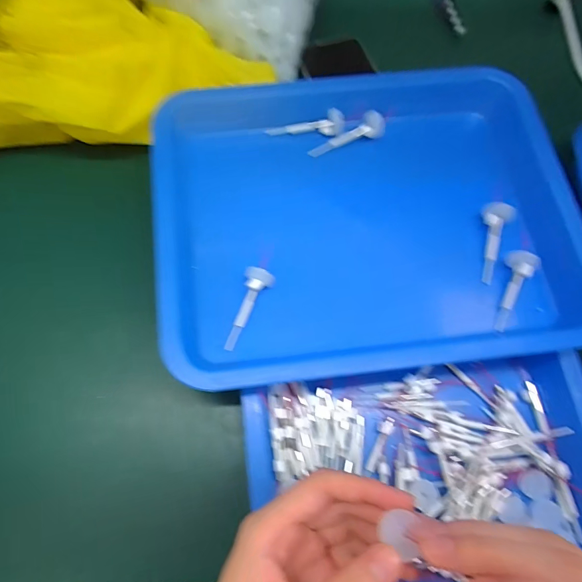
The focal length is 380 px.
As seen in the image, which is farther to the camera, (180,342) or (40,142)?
(40,142)

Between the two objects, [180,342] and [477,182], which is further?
[477,182]

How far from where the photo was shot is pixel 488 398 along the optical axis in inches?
12.68

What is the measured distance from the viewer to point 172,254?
11.14 inches

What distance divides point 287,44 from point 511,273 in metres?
0.300

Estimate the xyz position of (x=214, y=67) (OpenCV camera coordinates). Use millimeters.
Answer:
(-74, -208, 376)

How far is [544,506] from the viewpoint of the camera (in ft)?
0.961

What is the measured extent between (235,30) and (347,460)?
0.398 m

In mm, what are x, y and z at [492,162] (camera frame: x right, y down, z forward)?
(172, -108, 357)

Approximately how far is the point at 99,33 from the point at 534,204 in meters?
0.391

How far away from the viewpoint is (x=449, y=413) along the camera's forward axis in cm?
30.9

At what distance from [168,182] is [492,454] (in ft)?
1.090

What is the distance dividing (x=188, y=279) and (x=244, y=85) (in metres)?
0.199

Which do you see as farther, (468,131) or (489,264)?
(468,131)

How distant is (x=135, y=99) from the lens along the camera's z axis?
1.128 feet

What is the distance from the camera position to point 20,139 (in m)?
0.360

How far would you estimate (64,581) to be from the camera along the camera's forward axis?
0.686 metres

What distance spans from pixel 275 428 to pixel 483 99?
0.337 metres

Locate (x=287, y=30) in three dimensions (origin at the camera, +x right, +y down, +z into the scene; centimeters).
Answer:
(-0.6, -24.8, 39.3)

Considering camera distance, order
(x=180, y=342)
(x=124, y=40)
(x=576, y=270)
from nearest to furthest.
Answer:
(x=180, y=342), (x=576, y=270), (x=124, y=40)

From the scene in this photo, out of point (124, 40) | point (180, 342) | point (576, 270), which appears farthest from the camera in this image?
point (124, 40)

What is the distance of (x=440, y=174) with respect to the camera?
1.192 ft

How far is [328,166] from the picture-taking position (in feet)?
1.199
